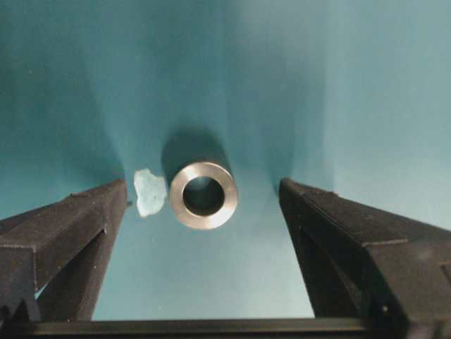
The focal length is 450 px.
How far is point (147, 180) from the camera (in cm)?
14.7
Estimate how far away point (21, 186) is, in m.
0.14
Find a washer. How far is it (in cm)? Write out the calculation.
Position in the image: (203, 195)
Endpoints: (169, 195), (237, 195)
Apparent size = 237 - 169 = 68 px
Real size ~ 2.2 cm
Depth = focal length * real size / apparent size = 450 * 2.2 / 68 = 14.6 cm
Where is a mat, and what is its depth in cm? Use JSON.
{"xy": [338, 85], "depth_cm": 14.1}
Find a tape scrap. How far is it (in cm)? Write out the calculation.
Position in the image: (146, 191)
Endpoints: (147, 169), (154, 214)
Apparent size = sqrt((154 - 147)**2 + (214 - 169)**2) = 46 px
Real size ~ 1.6 cm
Depth = focal length * real size / apparent size = 450 * 1.6 / 46 = 15.7 cm
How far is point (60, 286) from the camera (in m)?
0.12
